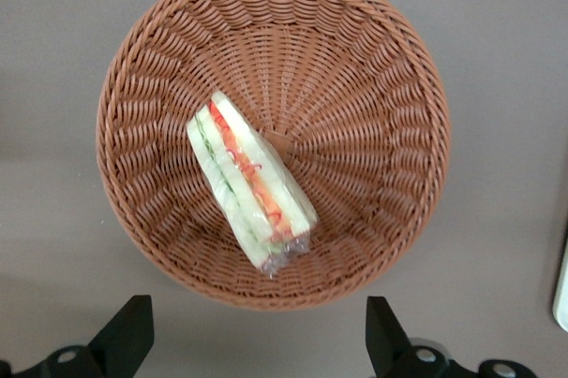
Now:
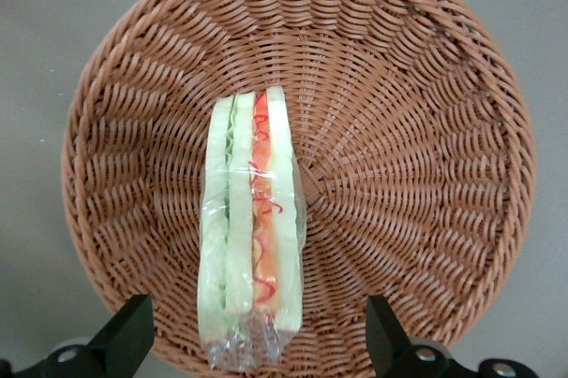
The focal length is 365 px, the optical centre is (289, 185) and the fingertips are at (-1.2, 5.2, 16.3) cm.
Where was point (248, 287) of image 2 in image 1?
[264, 220]
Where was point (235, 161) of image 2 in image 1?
[218, 155]
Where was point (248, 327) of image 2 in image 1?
[277, 242]
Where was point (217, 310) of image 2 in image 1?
[254, 244]
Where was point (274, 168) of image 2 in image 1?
[241, 144]
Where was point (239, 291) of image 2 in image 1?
[260, 226]
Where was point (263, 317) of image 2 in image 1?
[283, 233]
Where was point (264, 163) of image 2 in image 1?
[234, 144]
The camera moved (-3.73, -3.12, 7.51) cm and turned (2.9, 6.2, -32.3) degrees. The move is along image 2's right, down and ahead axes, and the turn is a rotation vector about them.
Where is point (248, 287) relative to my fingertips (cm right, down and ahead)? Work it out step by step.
Match in image 1: (264, 220)
Lens distortion: small
Without the rotation = (264, 220) rotated by (-2.9, -6.2, 32.3) degrees = (205, 208)
Parallax in y = 208 - 287 = -79 px
Pixels from centre = 208 - 185 = 23 px
Depth = (focal length · move down - pixels from centre · move ahead) / parallax = (365 · (-3.12) - 23 · 7.51) / (-79) = (-1138.8 - 172.73) / (-79) = -1311.53 / (-79) = 16.6 cm
Right of the camera = (x - centre x) · depth / focal length = (248 - 289) · 16.6 / 365 = -1.9 cm
Down from the camera = (y - centre y) · depth / focal length = (287 - 185) · 16.6 / 365 = 4.6 cm
From the fingertips = (right, down, depth) - fingertips = (-1.9, 4.6, 16.6) - (-1.2, 5.2, 16.3) = (-0.7, -0.6, 0.3) cm
Would the fingertips close on that exact spot? yes
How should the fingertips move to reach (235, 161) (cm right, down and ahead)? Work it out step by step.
Match in image 1: (218, 155)
Lens distortion: small
Without the rotation = (218, 155) rotated by (-2.9, -6.2, 32.3) degrees = (201, 127)
Parallax in x = 201 - 235 = -34 px
Pixels from centre = 201 - 289 = -88 px
Depth = (focal length · move right - pixels from centre · move ahead) / parallax = (365 · (-3.73) - (-88) · 7.51) / (-34) = (-1361.45 - (-660.88)) / (-34) = -700.57 / (-34) = 20.6 cm
Right of the camera = (x - centre x) · depth / focal length = (235 - 289) · 20.6 / 365 = -3.0 cm
Down from the camera = (y - centre y) · depth / focal length = (161 - 185) · 20.6 / 365 = -1.4 cm
From the fingertips = (right, down, depth) - fingertips = (-3.0, -1.4, 20.6) - (-1.2, 5.2, 16.3) = (-1.8, -6.6, 4.3) cm
Would the fingertips close on that exact spot? no
